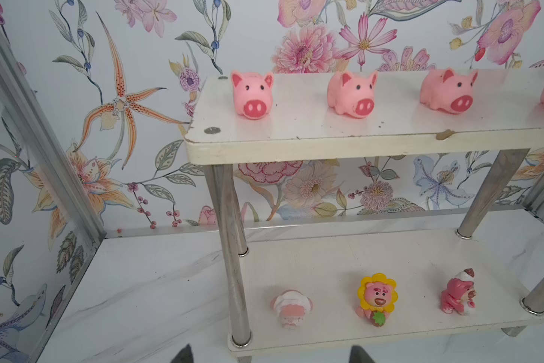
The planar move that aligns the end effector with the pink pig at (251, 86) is 1.5 cm to the left and 8.5 cm up.
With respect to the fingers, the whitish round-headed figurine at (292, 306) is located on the right.
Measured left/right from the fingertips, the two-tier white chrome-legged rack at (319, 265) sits 8.5 cm to the right.
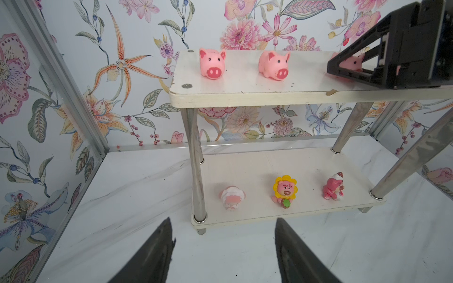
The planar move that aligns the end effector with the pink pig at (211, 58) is 1.5 cm to the left and 8.2 cm up.
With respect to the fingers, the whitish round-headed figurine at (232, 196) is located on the right.
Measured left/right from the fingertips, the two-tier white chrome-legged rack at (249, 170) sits 7.2 cm to the right.
